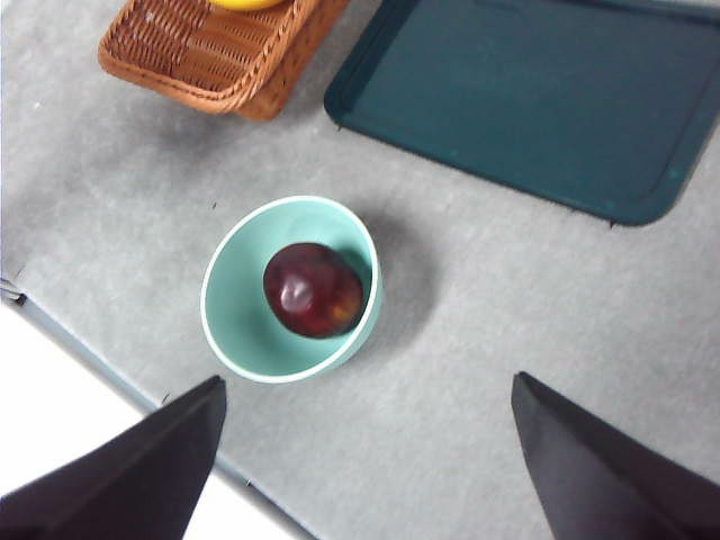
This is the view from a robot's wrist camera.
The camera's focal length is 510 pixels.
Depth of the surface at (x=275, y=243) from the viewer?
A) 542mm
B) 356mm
B
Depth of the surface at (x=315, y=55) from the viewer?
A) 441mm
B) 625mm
A
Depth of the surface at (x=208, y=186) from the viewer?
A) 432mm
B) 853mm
A
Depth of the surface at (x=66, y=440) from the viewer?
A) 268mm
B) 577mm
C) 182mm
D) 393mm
D
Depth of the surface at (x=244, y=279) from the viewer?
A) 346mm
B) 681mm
A
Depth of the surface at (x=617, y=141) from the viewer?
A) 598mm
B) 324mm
B
